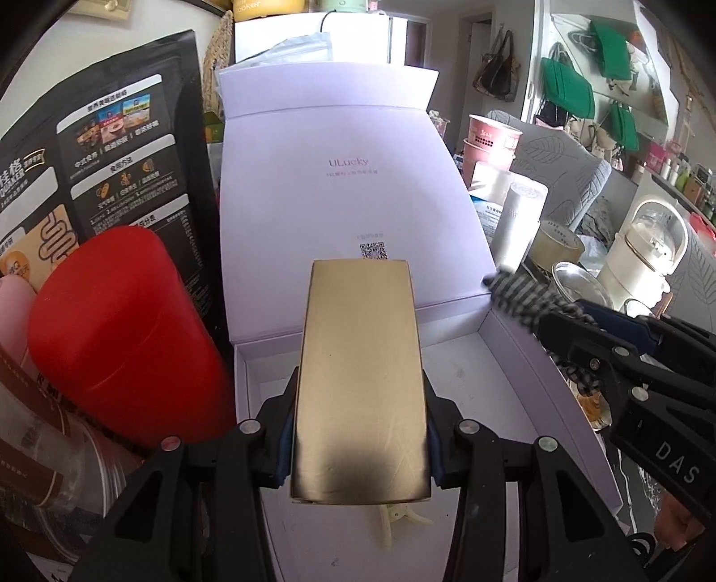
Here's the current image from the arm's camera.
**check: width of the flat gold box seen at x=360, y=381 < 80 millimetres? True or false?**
true

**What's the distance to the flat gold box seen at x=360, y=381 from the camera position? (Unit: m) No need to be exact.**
around 0.09 metres

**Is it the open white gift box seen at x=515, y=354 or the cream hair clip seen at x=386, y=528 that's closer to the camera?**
the cream hair clip

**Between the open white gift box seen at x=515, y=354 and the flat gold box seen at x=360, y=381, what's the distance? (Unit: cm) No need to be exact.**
around 18 centimetres

